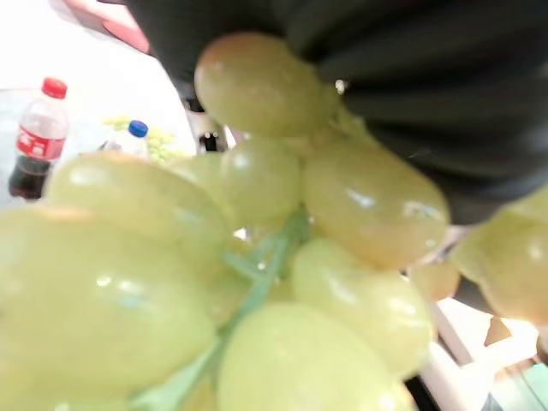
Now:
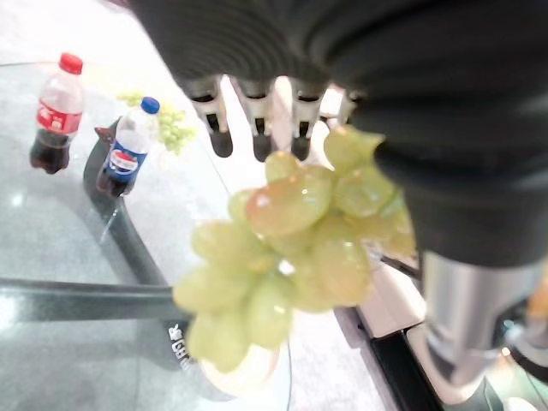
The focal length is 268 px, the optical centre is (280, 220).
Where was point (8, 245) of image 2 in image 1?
out of view
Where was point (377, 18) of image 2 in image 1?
on the gripper
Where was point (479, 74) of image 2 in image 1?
on the gripper
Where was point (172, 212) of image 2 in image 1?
hidden
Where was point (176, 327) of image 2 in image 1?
hidden
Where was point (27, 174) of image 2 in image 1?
[5, 203]
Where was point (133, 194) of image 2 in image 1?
hidden
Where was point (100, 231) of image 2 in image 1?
hidden
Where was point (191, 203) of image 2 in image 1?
hidden
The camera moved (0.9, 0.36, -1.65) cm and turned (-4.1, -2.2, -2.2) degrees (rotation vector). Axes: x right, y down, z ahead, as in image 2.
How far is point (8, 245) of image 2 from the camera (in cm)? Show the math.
In image 1: out of view, so can't triangulate
Depth ≈ 41.0 cm
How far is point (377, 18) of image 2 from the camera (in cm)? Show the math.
In image 1: it moves with the camera, so can't triangulate
Depth ≈ 4.5 cm
